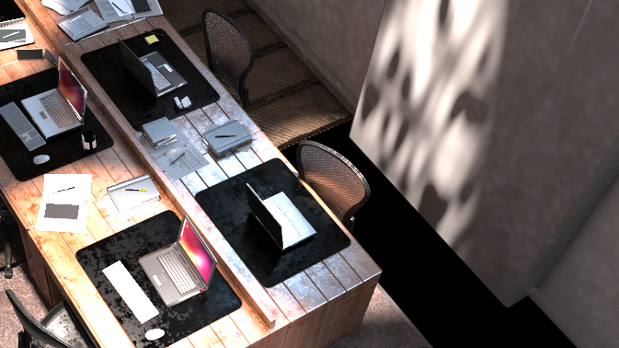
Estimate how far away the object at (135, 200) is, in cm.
518.2
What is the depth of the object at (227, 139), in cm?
558.8
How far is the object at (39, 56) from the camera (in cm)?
576.0
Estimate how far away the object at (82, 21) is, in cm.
602.3
